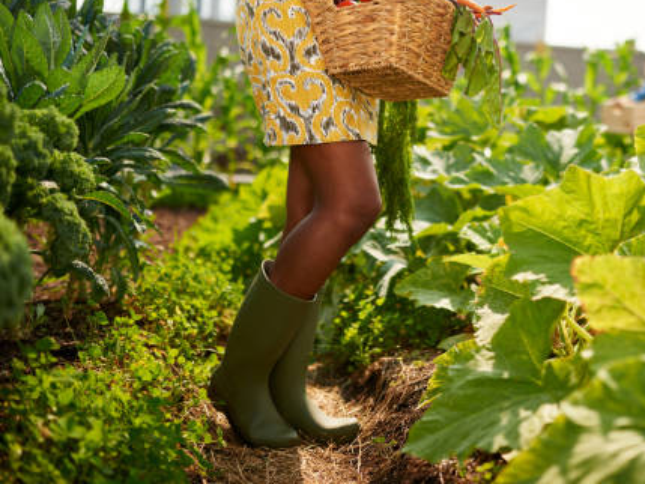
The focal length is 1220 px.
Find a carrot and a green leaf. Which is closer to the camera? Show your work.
Carrot: pixel (477, 6), depth ≈ 251.2 cm
Green leaf: pixel (496, 390), depth ≈ 210.8 cm
Comparison: 210.8 < 251.2
Answer: green leaf
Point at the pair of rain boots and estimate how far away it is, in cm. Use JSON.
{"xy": [272, 370], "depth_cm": 265.1}
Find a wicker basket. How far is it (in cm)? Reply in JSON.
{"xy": [385, 36], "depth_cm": 228.2}
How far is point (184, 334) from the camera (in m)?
2.857
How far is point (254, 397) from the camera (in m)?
2.552
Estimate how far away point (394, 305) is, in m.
3.330
